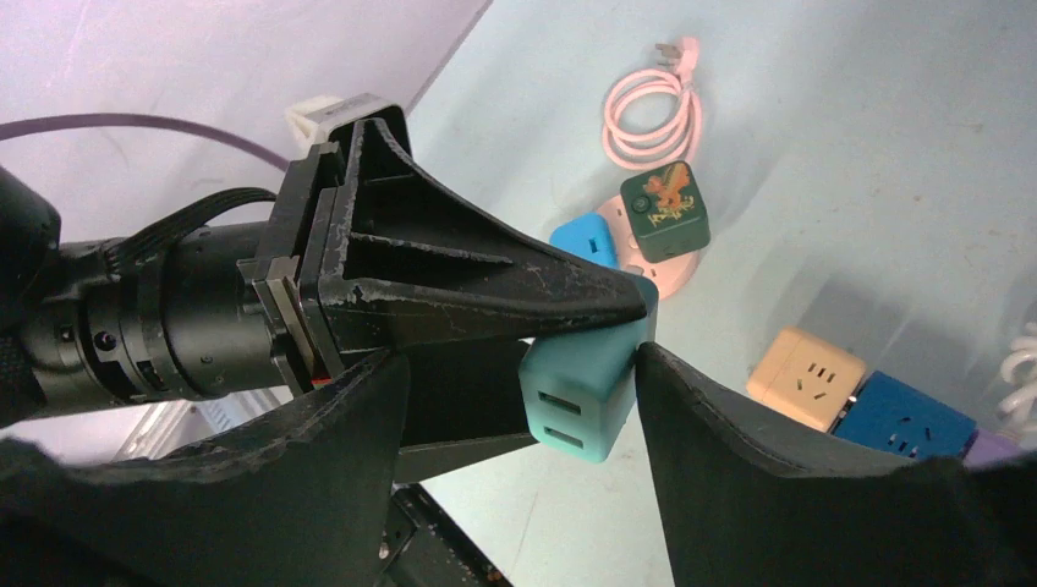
Considering the gripper fingers open to 30 mm, is the green cube at pixel (664, 204) too wide to fit between them?
yep
in the picture, is the plug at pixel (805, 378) down or up relative to the green cube at pixel (664, 204)?
down
From the pink round socket, which vertical direction in the image leads to the plug? Say up or down.
down
